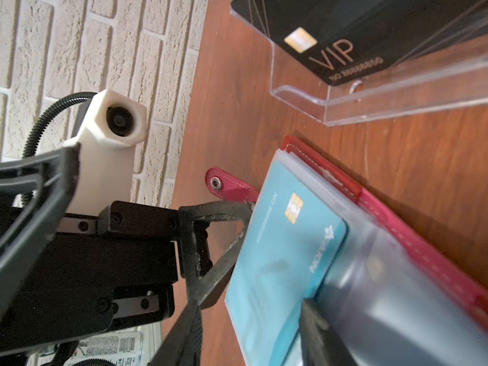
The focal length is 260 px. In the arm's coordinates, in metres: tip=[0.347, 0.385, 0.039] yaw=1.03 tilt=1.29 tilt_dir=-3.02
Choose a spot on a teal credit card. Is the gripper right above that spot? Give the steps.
Teal credit card: at (280, 261)
Where the gripper would land: (287, 311)
Offset right in the picture ~ -0.003 m
Offset up in the picture ~ 0.017 m
Picture right, in the arm's axes = (cos(yaw), sin(yaw)) = (cos(1.03), sin(1.03)) = (0.515, 0.857)
Picture up, in the arm's axes = (-sin(yaw), cos(yaw)) = (-0.857, 0.515)
Move = offset right * picture right + offset up * picture up = -0.003 * (0.515, 0.857) + 0.017 * (-0.857, 0.515) = (-0.016, 0.006) m
New position = tip + move = (0.347, 0.385) + (-0.016, 0.006) = (0.331, 0.391) m
Distance to move = sqrt((-0.016)**2 + 0.006**2) = 0.017 m
Lined up (within 0.02 m)? 0.017 < 0.02, so yes
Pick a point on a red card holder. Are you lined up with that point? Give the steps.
Red card holder: at (436, 261)
Where the gripper would land: (287, 311)
Offset right in the picture ~ 0.053 m
Offset up in the picture ~ 0.014 m
Picture right, in the arm's axes = (cos(yaw), sin(yaw)) = (cos(1.03), sin(1.03)) = (0.515, 0.857)
Picture up, in the arm's axes = (-sin(yaw), cos(yaw)) = (-0.857, 0.515)
Move = offset right * picture right + offset up * picture up = 0.053 * (0.515, 0.857) + 0.014 * (-0.857, 0.515) = (0.015, 0.053) m
New position = tip + move = (0.347, 0.385) + (0.015, 0.053) = (0.362, 0.438) m
Distance to move = sqrt(0.015**2 + 0.053**2) = 0.055 m
Lined up (within 0.02 m)? 0.055 >= 0.02, so no
